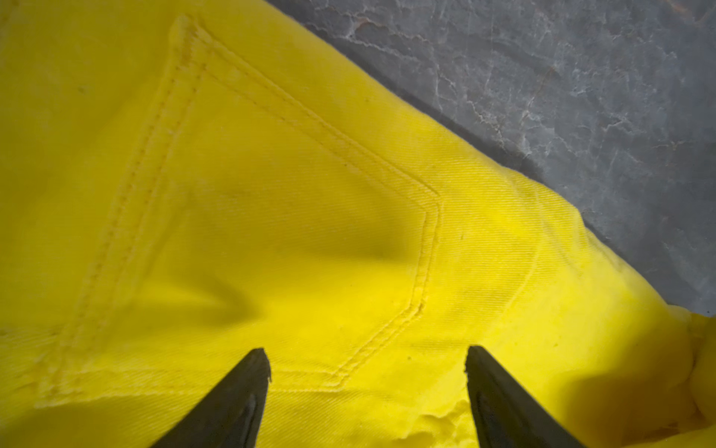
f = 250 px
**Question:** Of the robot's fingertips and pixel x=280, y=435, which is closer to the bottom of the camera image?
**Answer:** pixel x=280, y=435

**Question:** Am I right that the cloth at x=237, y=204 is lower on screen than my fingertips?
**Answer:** no

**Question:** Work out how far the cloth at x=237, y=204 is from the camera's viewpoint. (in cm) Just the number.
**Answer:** 9.6

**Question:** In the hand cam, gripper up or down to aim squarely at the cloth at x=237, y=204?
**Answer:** up

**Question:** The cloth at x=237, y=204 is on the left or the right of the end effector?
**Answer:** left

